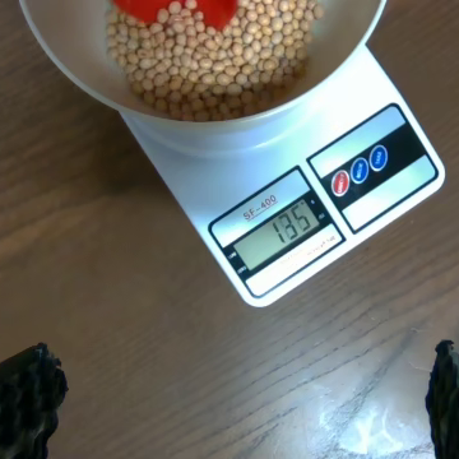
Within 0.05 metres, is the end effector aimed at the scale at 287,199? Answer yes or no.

Yes.

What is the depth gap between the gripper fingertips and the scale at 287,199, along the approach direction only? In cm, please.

About 16.5 centimetres.

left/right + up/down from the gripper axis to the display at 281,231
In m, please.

0.020 metres right, 0.040 metres down.

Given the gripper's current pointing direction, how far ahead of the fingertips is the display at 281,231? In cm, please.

About 15.6 centimetres.

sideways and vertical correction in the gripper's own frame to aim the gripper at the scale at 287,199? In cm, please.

2.4 centimetres right, 2.2 centimetres down.

